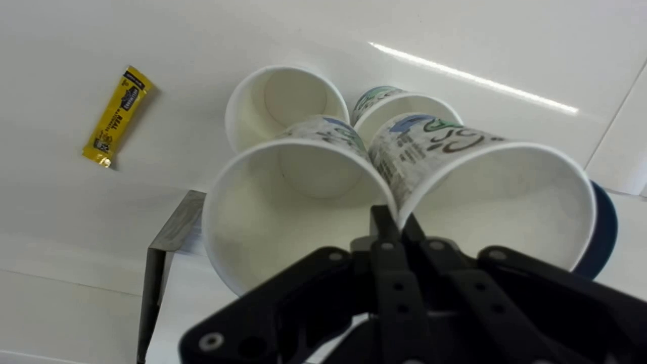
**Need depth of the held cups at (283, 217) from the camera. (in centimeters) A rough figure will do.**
24 cm

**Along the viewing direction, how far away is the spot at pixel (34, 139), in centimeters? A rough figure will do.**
38 cm

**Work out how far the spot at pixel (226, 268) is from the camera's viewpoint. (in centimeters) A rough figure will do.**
18 cm

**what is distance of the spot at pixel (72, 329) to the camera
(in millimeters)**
398 mm

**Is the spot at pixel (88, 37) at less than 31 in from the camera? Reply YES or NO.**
YES

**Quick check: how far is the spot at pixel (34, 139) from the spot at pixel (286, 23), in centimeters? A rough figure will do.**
28 cm

